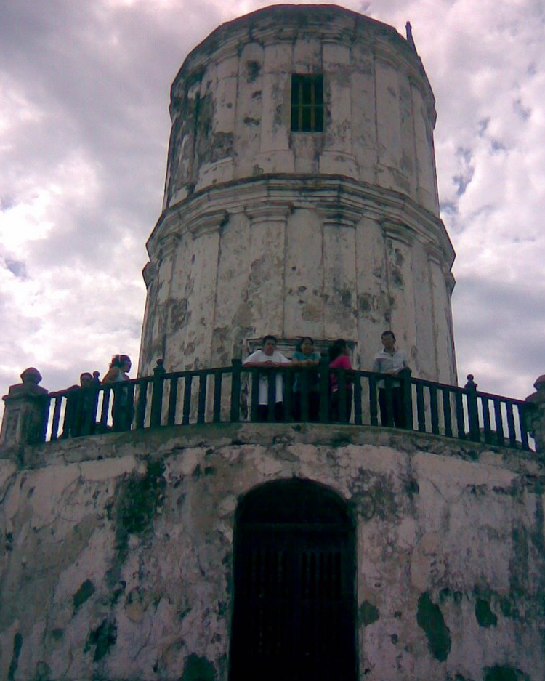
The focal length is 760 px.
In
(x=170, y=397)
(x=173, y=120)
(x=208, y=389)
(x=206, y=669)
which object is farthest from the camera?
(x=173, y=120)

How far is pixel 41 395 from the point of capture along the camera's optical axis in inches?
493

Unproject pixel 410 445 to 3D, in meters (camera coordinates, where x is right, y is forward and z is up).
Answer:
(1.98, 10.93, -1.50)

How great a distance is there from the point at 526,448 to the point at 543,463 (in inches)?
12.8

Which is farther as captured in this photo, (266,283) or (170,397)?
(266,283)

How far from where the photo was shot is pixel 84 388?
12.1m

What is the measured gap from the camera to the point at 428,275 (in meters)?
15.8

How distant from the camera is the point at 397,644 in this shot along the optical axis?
9.64m

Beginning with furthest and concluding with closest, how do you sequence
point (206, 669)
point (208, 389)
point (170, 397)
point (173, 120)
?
point (173, 120) → point (208, 389) → point (170, 397) → point (206, 669)

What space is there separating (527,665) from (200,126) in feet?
40.5

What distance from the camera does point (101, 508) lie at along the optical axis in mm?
10908

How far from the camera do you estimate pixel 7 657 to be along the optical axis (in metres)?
10.4

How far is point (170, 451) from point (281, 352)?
133 inches

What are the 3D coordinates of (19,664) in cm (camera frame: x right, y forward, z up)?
(-340, 1030, -437)

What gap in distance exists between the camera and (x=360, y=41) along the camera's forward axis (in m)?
16.8

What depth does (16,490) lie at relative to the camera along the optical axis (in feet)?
38.5

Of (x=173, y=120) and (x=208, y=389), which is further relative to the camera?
(x=173, y=120)

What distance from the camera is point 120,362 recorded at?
43.3ft

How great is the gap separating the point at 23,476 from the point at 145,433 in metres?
2.20

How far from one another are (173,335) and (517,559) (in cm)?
751

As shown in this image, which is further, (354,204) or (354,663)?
(354,204)

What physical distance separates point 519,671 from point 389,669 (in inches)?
74.0

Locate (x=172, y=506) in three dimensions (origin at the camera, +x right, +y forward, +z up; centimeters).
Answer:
(-139, 1059, -230)
